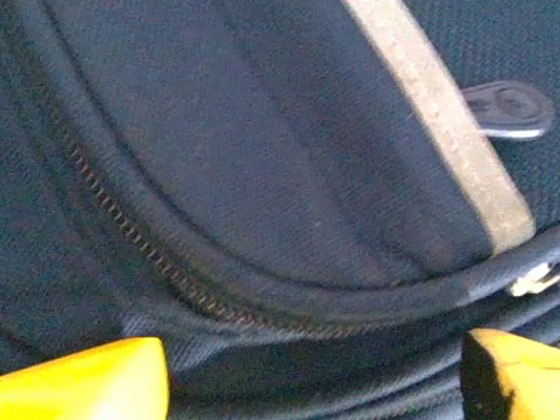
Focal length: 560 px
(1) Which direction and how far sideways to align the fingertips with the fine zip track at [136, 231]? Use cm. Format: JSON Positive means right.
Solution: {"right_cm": -3.1}
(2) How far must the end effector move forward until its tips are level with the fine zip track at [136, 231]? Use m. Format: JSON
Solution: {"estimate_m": 0.014}
